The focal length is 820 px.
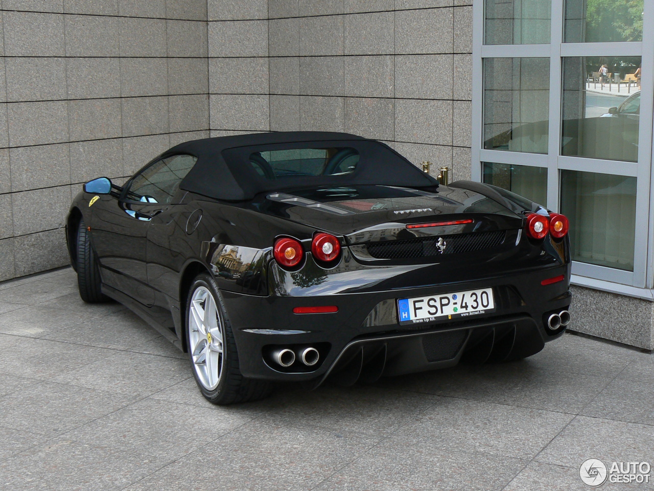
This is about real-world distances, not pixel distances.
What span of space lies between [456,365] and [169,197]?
206cm

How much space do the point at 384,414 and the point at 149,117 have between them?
5.89 metres

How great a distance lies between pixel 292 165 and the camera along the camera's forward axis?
198 inches

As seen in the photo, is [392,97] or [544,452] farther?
[392,97]

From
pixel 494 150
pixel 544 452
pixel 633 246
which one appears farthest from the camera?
pixel 494 150

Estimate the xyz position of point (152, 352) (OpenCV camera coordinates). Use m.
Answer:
(-1.17, 0.72, 5.52)

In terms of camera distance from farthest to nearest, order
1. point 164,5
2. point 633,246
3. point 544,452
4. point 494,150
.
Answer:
1. point 164,5
2. point 494,150
3. point 633,246
4. point 544,452

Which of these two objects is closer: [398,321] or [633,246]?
[398,321]

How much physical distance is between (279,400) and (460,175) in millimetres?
3480

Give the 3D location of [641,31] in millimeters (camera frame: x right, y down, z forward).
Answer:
(2082, -1410, 5441)

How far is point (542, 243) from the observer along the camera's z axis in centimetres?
439

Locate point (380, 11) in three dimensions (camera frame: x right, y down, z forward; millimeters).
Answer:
(524, -2274, 8008)

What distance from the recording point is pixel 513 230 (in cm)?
432

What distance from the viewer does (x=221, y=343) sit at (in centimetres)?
436

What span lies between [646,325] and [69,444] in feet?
12.0

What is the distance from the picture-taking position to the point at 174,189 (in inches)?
202

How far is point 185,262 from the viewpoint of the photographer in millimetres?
4625

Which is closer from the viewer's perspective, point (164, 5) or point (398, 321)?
point (398, 321)

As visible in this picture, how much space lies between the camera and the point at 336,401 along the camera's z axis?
4.55 metres

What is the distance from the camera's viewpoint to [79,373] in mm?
5113

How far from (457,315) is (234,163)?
1.63m

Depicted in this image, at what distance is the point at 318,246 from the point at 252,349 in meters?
0.62

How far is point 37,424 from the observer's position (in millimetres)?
4305
